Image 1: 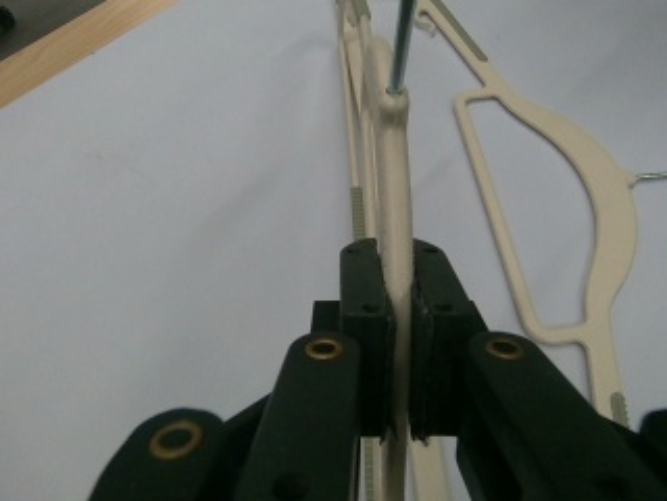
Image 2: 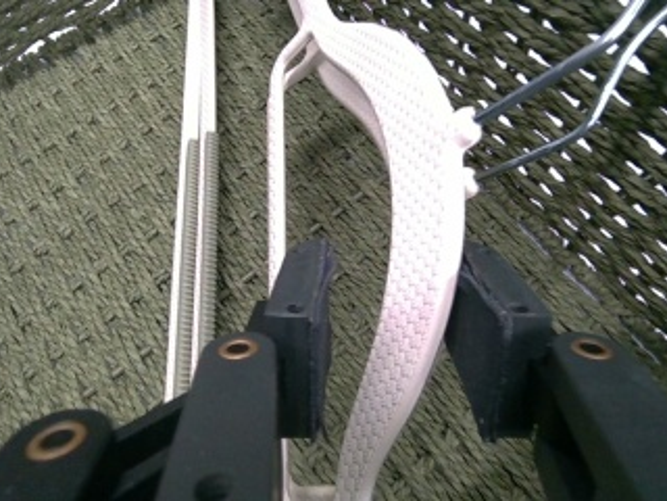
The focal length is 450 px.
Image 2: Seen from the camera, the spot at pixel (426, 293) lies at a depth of 3.3 inches.
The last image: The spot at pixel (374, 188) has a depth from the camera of 8.2 inches.
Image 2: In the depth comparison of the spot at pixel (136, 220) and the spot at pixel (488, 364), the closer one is the spot at pixel (488, 364).
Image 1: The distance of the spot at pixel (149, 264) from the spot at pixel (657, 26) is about 13.0 inches.
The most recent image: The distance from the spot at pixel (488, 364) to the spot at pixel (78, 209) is 8.2 inches.
